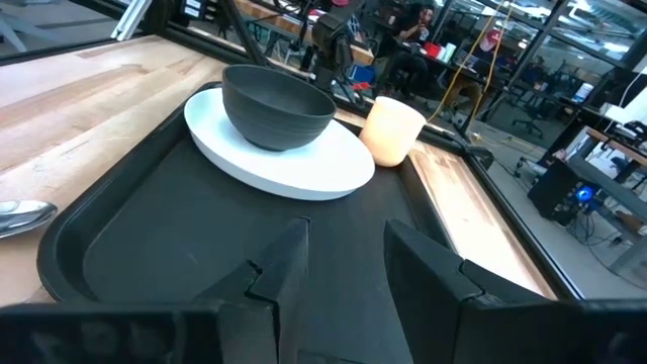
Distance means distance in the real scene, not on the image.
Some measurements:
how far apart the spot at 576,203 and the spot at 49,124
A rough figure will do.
3.67 m.
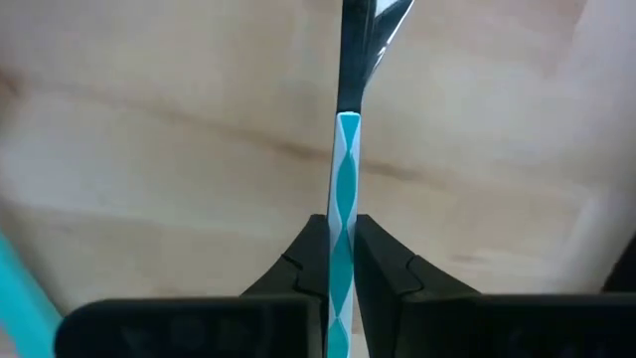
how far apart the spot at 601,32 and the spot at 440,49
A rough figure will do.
0.07 m.
